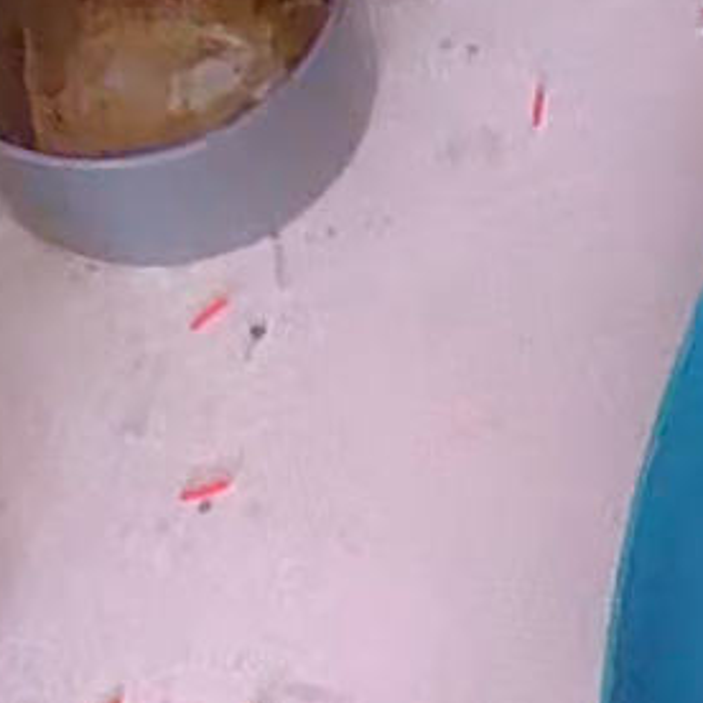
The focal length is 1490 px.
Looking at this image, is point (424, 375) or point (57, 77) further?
point (57, 77)

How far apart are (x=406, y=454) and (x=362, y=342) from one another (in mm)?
19

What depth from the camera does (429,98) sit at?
235mm

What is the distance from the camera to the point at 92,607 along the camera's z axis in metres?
0.206

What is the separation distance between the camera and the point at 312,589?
0.663 ft

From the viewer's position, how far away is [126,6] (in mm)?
249

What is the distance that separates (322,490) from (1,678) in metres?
0.050

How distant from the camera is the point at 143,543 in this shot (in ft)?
0.686

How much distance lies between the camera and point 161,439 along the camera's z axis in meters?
0.215

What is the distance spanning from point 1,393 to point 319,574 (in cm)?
5.6

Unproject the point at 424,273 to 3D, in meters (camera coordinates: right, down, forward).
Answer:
(0.011, -0.011, 0.222)

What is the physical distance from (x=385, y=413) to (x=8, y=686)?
63 millimetres

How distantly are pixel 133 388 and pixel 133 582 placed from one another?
29 millimetres

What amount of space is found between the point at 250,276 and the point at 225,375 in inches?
0.65

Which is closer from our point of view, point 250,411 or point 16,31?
point 250,411

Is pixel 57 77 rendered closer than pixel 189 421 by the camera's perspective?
No

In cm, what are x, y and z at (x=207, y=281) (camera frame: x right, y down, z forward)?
(-2.1, -1.0, 22.6)

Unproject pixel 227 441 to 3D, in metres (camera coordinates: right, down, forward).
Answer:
(-0.017, 0.013, 0.214)

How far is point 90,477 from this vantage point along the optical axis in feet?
0.704

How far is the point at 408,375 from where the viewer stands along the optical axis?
0.706ft

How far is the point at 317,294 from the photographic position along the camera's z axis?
0.732 ft
